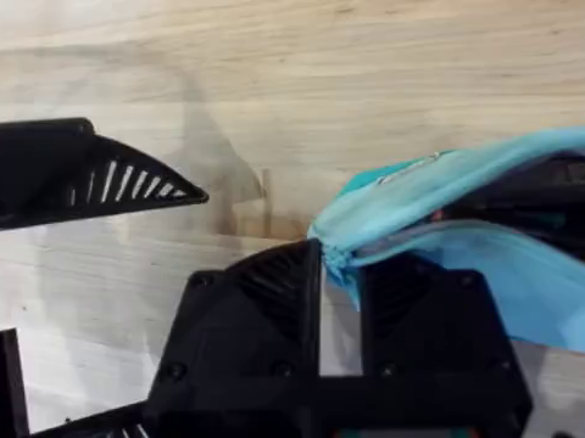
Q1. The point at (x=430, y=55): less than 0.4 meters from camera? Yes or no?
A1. Yes

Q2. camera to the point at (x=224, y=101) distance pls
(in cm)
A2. Its depth is about 31 centimeters.

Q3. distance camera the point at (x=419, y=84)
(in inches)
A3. About 10 inches from the camera.

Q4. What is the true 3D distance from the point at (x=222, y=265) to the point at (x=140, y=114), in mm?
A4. It's about 130 millimeters.

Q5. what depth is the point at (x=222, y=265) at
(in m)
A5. 0.31 meters or so.

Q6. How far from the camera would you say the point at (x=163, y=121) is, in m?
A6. Estimated at 0.33 meters.

